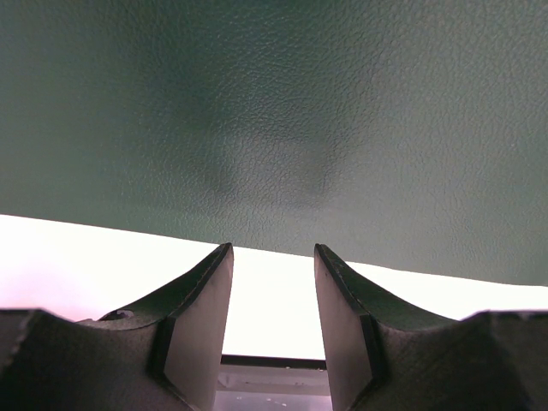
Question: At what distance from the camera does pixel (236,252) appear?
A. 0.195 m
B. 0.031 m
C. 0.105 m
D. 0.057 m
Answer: A.

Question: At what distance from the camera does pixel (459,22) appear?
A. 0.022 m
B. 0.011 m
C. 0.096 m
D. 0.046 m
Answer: C.

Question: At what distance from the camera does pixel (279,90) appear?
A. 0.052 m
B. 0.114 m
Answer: B.

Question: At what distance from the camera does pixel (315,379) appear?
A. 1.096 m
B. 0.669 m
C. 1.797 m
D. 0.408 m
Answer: D.

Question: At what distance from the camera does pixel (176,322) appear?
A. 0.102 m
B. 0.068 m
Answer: B.

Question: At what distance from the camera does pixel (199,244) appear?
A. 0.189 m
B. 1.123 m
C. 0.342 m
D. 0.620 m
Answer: A.

